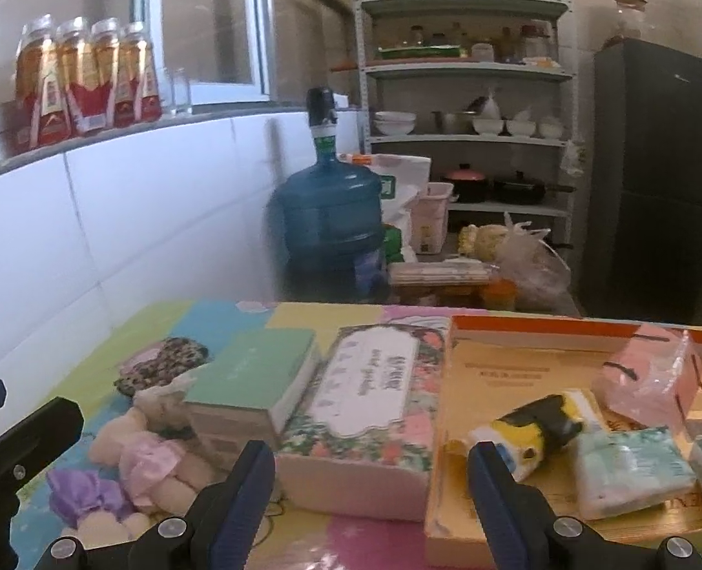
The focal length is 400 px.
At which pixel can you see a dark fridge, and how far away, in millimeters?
(657, 175), 1323 millimeters

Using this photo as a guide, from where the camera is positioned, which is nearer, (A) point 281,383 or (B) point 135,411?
(A) point 281,383

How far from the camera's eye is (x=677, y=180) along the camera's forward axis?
1.29 m

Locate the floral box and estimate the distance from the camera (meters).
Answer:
(367, 407), 0.214 meters

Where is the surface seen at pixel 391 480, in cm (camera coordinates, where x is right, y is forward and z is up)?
(2.0, 18.2, -9.7)

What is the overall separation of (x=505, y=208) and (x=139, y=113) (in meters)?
1.68

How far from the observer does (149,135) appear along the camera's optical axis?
0.55 metres

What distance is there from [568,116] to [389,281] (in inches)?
53.53

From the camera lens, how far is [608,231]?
1.60 meters

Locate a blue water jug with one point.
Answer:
[331, 226]

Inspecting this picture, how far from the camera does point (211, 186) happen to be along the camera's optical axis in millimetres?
732

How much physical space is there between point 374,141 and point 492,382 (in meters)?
1.68

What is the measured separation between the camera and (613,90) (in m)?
1.37

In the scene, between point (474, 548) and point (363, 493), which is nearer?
point (474, 548)

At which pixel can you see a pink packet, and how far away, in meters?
(648,378), 0.226 meters

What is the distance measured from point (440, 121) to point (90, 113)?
170.9 cm

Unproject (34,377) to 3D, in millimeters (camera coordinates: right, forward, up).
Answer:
(-375, 350, -90)

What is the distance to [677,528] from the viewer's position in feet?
0.48

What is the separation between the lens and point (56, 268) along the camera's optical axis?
395 millimetres

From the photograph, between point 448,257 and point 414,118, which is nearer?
point 448,257

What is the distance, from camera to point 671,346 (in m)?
0.24
